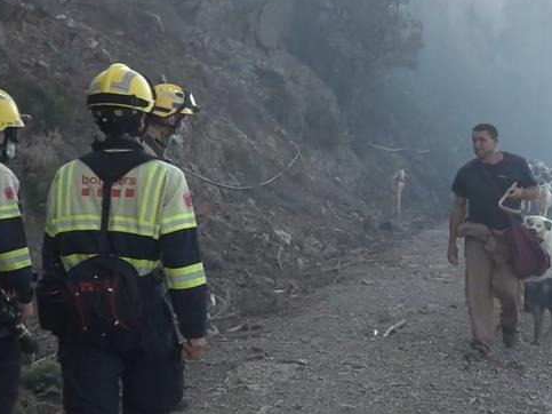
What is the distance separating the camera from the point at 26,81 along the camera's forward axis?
1311 cm

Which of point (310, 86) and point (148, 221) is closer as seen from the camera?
point (148, 221)

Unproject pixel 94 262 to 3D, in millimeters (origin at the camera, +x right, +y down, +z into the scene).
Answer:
(-706, 218, 3616)

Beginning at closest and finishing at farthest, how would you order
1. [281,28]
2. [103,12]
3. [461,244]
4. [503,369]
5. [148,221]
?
[148,221] < [503,369] < [461,244] < [103,12] < [281,28]

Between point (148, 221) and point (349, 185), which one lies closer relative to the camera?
point (148, 221)

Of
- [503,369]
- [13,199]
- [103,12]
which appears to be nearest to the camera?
[13,199]

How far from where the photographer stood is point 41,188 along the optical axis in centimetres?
1081

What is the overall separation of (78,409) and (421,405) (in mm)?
3530

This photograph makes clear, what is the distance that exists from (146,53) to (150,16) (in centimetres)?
150

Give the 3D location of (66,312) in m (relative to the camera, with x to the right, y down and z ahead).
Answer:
(-0.81, 0.41, 3.62)

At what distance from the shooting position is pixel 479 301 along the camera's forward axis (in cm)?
757

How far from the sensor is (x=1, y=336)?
4.55 m

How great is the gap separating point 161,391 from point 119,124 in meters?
1.12

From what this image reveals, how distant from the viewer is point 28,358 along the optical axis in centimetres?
740

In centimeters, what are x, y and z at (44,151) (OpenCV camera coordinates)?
(-283, -68, 1146)

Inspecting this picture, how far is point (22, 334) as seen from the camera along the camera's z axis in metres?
4.66

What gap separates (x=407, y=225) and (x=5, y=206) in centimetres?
1728

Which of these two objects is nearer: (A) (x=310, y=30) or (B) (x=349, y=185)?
(B) (x=349, y=185)

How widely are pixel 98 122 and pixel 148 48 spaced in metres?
15.1

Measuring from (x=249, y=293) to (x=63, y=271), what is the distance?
7164mm

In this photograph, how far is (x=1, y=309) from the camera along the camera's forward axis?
14.9ft

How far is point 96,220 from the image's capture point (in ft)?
12.0

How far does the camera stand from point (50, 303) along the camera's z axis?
3665 millimetres
